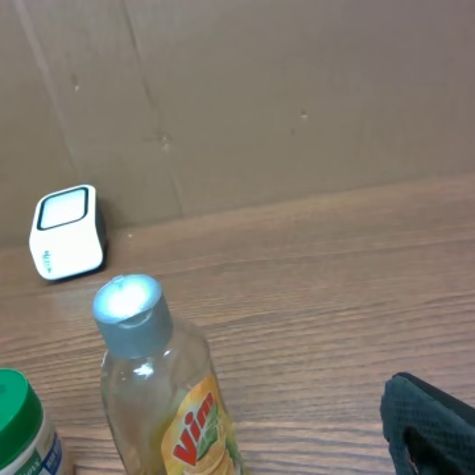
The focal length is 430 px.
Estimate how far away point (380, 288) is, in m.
0.390
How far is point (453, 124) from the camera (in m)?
0.518
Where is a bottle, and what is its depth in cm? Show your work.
Position in the image: (172, 428)
Edges: (104, 398), (211, 366)
Size in pixels = √((211 − 104)² + (398 − 366)²) = 112 px
Actual size ≈ 5.2 cm
Depth = focal length × actual size / size in pixels = 430 × 5.2 / 112 = 20.0 cm
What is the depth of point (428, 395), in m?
0.079
